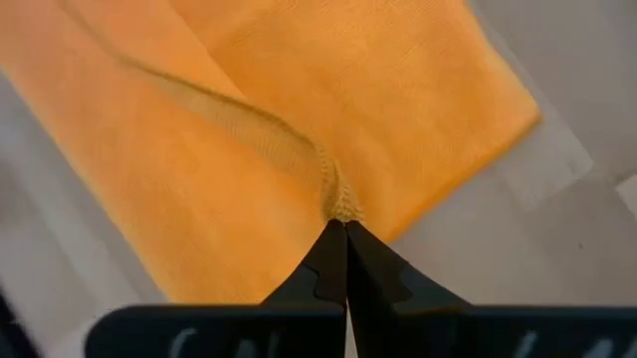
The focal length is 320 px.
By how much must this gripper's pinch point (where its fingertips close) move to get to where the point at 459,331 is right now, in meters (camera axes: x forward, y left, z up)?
(-0.068, -0.007, -0.001)

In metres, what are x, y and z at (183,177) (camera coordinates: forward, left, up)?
(0.168, 0.070, 0.001)

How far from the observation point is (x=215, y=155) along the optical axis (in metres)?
0.170

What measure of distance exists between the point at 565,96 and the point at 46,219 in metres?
0.314

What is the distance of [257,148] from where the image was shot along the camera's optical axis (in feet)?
0.557

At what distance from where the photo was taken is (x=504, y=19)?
18.4 cm

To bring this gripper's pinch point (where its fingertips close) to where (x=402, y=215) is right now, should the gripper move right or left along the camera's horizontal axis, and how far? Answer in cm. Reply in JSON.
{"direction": "right", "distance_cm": 3.5}

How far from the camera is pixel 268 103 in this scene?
0.599 feet

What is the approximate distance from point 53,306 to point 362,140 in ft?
0.688

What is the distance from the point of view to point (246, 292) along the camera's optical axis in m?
0.165

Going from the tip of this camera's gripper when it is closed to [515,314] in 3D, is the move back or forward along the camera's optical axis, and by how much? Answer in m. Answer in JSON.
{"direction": "back", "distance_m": 0.074}

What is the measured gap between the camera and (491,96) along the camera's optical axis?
0.580 feet

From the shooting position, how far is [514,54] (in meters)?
0.183

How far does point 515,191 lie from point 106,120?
9.00 inches

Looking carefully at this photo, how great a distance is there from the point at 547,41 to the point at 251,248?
0.661 ft

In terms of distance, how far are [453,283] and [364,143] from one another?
9.3 cm

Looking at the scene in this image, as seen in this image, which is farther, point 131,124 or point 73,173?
point 73,173

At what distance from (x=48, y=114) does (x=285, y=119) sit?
132mm

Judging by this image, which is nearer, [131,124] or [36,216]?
[131,124]

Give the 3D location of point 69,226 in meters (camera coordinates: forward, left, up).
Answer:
(0.194, 0.151, -0.028)

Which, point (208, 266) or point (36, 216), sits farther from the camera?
point (36, 216)

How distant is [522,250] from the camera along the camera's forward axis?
0.591 feet

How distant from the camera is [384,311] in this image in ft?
0.216

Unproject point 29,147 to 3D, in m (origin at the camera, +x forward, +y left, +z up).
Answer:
(0.196, 0.177, 0.020)

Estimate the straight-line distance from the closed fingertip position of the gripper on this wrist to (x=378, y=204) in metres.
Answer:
0.071
